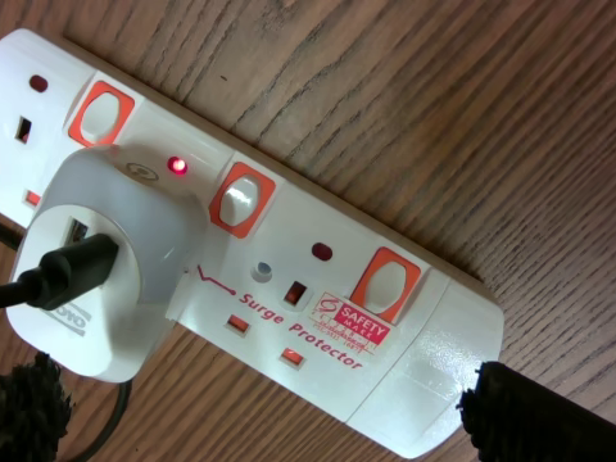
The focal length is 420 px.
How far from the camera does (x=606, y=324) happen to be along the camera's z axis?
6.13 inches

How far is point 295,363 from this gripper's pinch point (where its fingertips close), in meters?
0.053

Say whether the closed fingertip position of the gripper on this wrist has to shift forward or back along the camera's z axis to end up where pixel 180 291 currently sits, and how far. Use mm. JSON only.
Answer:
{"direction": "forward", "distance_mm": 29}

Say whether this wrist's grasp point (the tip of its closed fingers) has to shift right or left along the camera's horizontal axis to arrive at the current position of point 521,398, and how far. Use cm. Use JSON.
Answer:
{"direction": "right", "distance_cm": 4.8}

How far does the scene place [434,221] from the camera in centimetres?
15.2

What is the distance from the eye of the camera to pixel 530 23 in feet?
0.432

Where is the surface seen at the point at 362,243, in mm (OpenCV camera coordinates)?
(17, 4, 135)

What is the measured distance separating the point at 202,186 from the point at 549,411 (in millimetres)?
106

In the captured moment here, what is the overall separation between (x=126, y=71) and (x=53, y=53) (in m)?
0.026

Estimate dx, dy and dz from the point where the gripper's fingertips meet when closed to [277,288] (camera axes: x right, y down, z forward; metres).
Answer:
(-0.002, -0.015, 0.044)

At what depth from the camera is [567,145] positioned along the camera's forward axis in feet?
0.459

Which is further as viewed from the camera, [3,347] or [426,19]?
[3,347]

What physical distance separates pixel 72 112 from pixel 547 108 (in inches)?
6.08

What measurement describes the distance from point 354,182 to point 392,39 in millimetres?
49

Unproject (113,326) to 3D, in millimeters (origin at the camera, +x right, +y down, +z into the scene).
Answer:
(-53, 26, 110)

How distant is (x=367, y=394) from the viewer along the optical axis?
14.5 centimetres

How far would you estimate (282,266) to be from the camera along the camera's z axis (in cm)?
13.6

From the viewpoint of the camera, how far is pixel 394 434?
149 mm

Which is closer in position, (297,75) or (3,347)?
(297,75)

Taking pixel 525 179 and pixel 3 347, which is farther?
pixel 3 347

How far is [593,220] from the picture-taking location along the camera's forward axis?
5.73 inches

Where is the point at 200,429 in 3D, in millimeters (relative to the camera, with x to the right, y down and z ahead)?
(-51, 94, 194)

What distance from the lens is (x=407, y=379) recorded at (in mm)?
142

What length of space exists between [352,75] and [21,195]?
0.126m

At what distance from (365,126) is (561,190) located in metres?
0.068
